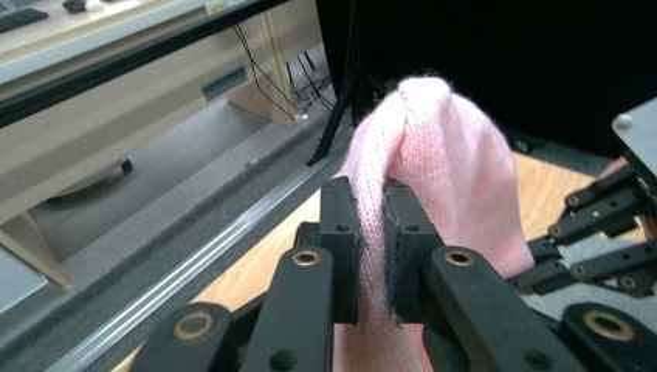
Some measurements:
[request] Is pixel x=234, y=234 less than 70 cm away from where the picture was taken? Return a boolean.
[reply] False
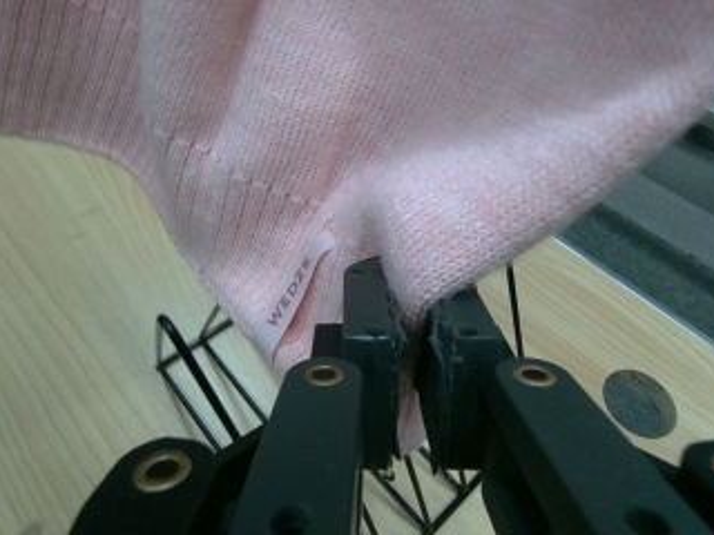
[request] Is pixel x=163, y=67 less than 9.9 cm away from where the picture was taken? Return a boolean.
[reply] False
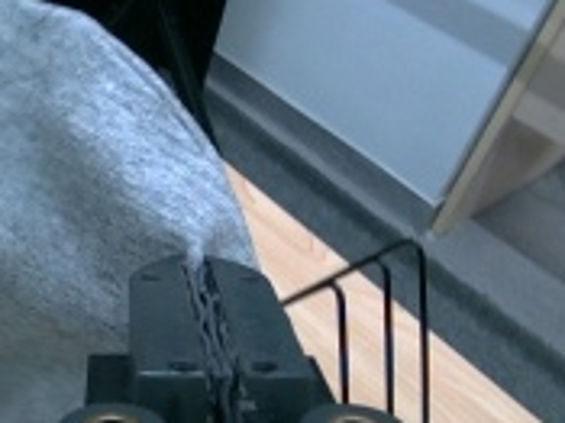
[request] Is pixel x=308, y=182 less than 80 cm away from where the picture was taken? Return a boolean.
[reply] False
